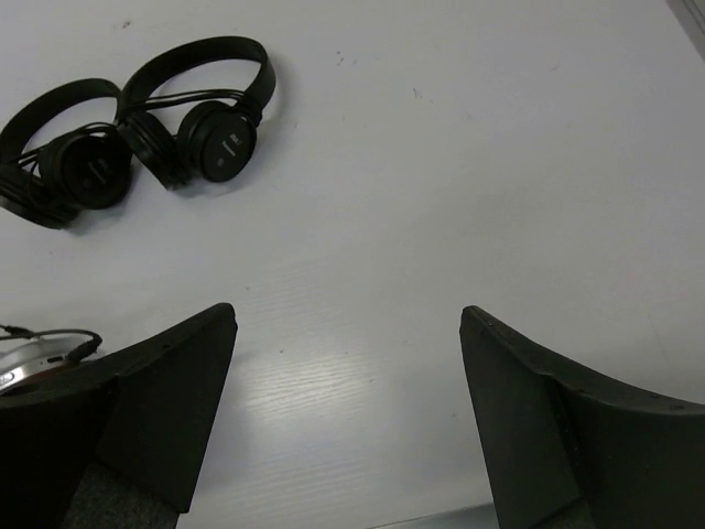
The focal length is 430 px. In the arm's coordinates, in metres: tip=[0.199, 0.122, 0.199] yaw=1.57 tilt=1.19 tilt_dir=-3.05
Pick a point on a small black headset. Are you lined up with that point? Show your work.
Small black headset: pixel (212, 148)
Spot straight below the gripper: (410, 361)
Gap right in the image ~ -0.152 m
Gap up in the image ~ 0.170 m
Image right, in the arm's axes = (cos(yaw), sin(yaw)) = (cos(1.57), sin(1.57)) = (0.001, 1.000)
Image up, in the arm's axes = (-sin(yaw), cos(yaw)) = (-1.000, 0.001)
Move = gap right * image right + gap up * image up = -0.152 * (0.001, 1.000) + 0.170 * (-1.000, 0.001) = (-0.170, -0.152) m
New position = tip + move = (0.199, 0.122) + (-0.170, -0.152) = (0.029, -0.030) m
Length of the move = sqrt((-0.170)**2 + (-0.152)**2) = 0.228 m
Lined up (within 0.02 m)? 0.228 >= 0.02, so no
